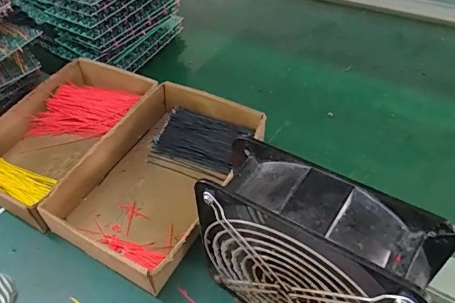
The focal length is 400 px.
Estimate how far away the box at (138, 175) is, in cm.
43.5
